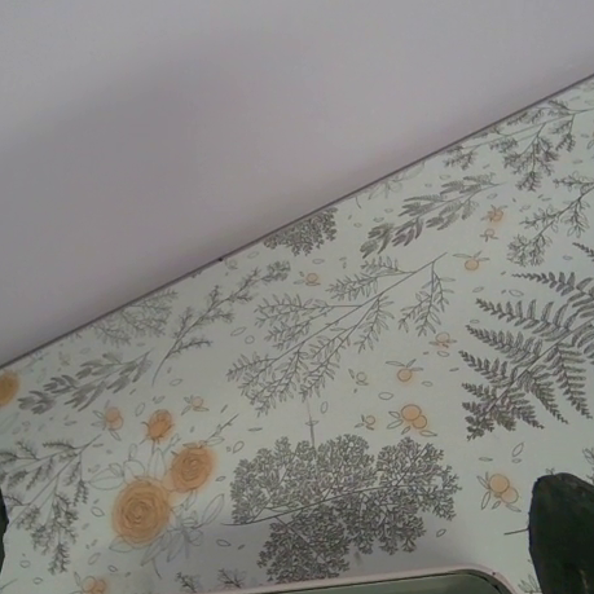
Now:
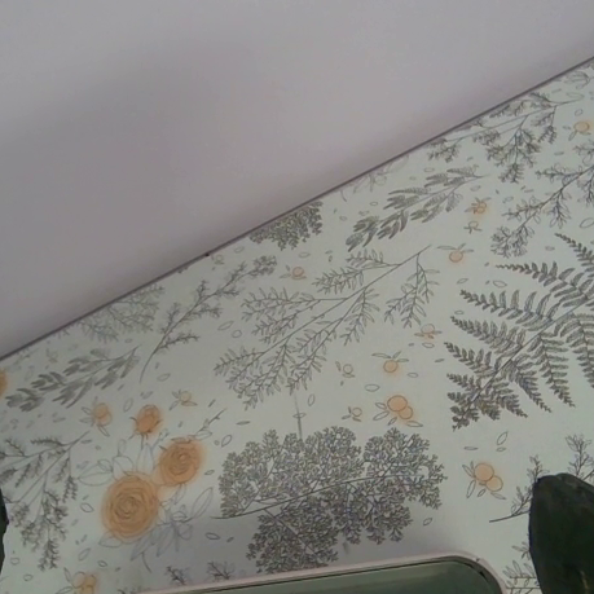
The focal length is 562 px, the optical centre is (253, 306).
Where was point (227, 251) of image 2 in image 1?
[240, 256]
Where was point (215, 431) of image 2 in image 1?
[227, 437]
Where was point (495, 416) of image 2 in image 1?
[510, 426]
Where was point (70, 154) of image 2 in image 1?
[86, 158]
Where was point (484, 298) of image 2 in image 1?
[500, 307]
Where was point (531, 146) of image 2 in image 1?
[548, 154]
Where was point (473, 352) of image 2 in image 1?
[488, 362]
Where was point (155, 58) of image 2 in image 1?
[173, 64]
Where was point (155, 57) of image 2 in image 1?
[173, 62]
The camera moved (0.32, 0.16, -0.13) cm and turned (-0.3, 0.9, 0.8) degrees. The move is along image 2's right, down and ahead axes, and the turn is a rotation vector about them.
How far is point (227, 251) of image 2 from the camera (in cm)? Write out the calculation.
Match in image 1: (240, 256)
Lens distortion: small
With the camera's turn undone = (240, 256) rotated by (0.3, -0.9, -0.8) degrees = (230, 253)
Shift in x = 230 - 227 = 3 px, too small to triangulate
Depth by eye: about 42.5 cm
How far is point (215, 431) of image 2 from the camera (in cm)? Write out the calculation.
Match in image 1: (227, 437)
Lens distortion: small
With the camera's turn undone = (227, 437) rotated by (0.3, -0.9, -0.8) degrees = (220, 434)
Shift in x = 220 - 215 = 5 px, too small to triangulate
Depth by eye: about 35.9 cm
